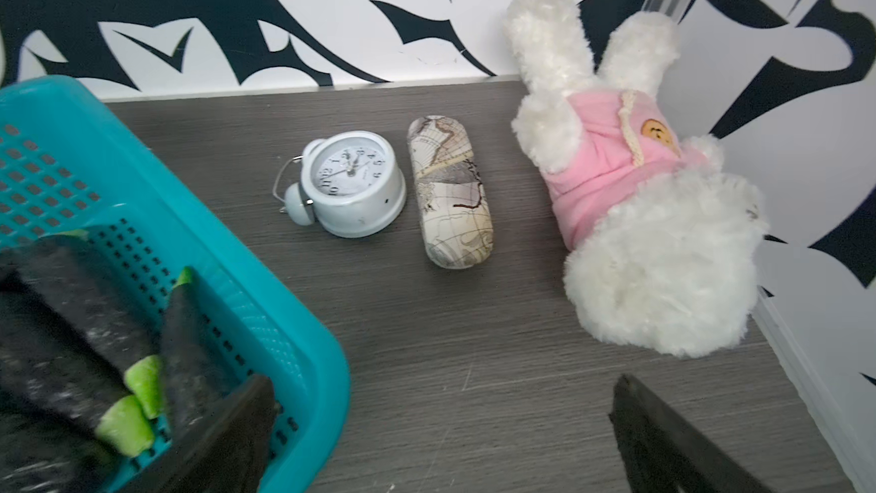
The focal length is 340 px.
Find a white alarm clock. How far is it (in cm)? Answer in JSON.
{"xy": [350, 181], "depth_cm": 29.2}
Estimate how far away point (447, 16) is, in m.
0.400
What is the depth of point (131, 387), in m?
0.224
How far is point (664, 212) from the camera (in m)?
0.211
